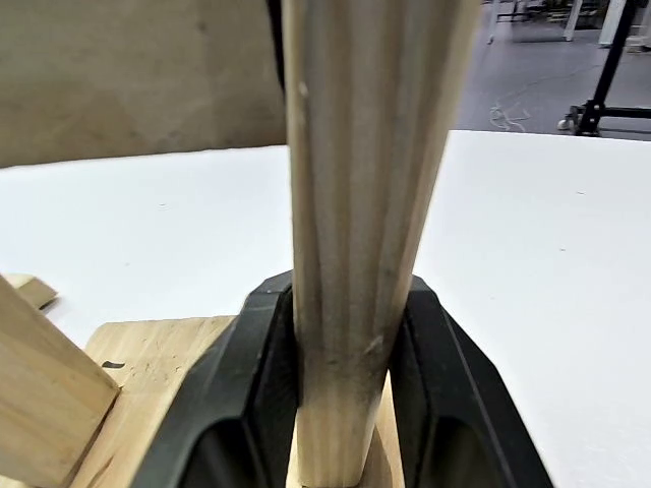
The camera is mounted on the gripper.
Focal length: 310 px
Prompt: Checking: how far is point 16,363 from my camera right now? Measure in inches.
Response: About 4.4 inches.

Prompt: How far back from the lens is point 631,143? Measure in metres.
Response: About 0.261 metres.

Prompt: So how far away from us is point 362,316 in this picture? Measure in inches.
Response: About 2.5 inches.

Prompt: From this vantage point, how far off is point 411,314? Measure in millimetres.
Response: About 68 millimetres.

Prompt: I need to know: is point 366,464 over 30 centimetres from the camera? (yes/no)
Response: No.

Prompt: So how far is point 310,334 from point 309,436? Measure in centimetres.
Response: About 4.3 centimetres.

